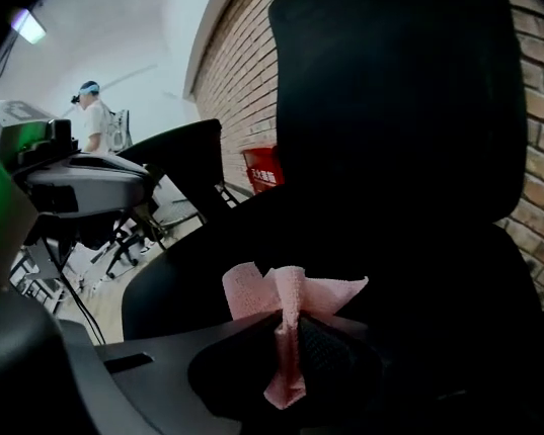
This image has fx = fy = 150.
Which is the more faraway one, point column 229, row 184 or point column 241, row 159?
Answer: point column 229, row 184
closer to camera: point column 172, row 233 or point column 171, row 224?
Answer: point column 171, row 224
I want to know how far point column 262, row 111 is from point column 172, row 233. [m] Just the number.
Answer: 1.40
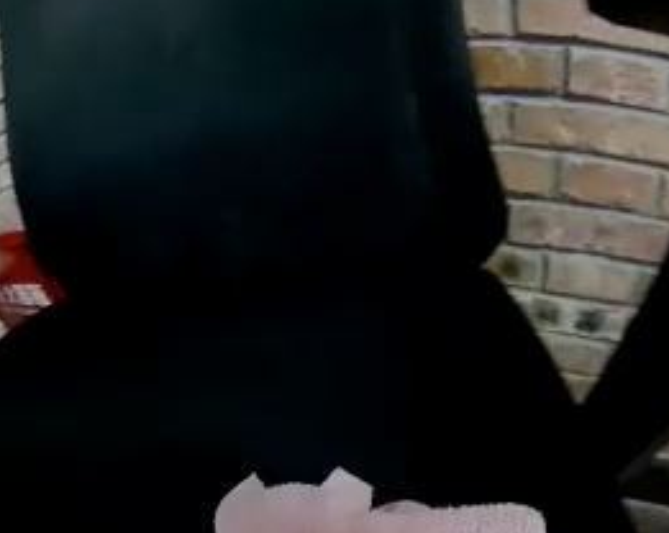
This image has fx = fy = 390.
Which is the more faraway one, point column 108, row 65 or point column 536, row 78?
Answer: point column 536, row 78
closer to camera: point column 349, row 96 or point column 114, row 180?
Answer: point column 349, row 96
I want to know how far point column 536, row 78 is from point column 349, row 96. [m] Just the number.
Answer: 0.24
